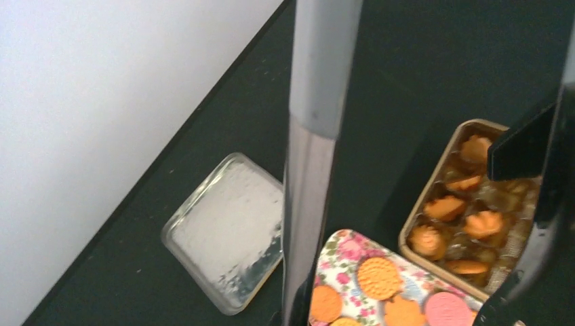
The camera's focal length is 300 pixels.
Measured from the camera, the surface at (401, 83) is 462 millimetres away.
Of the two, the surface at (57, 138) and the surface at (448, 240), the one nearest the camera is the surface at (448, 240).
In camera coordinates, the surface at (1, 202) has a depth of 407 millimetres.
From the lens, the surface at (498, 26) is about 451 millimetres away.
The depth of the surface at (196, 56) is 544 millimetres.
